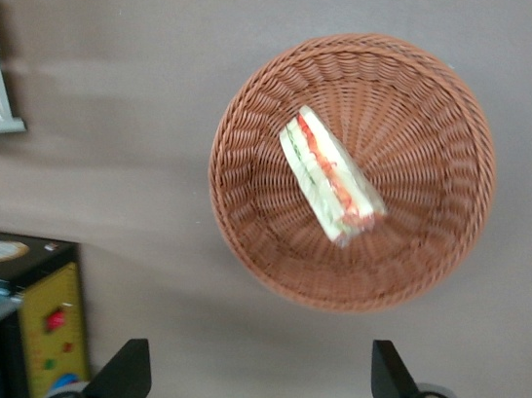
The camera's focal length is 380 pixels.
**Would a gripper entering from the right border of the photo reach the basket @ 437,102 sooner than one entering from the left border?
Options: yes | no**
yes

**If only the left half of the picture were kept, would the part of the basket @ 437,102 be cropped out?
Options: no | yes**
yes

